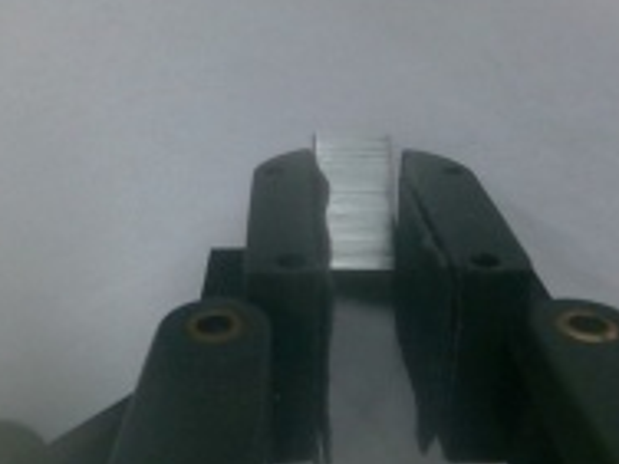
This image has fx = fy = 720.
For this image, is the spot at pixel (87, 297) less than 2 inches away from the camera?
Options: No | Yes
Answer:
No
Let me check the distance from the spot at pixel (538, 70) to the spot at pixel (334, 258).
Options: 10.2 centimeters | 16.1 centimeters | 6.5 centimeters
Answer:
6.5 centimeters
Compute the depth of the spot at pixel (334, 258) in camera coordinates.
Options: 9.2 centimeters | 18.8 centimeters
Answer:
9.2 centimeters
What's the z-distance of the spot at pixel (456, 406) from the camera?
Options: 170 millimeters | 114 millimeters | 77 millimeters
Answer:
77 millimeters
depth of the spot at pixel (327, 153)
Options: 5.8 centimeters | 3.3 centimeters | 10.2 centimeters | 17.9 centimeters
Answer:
10.2 centimeters
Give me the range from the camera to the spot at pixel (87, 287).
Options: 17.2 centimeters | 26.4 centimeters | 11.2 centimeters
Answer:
11.2 centimeters
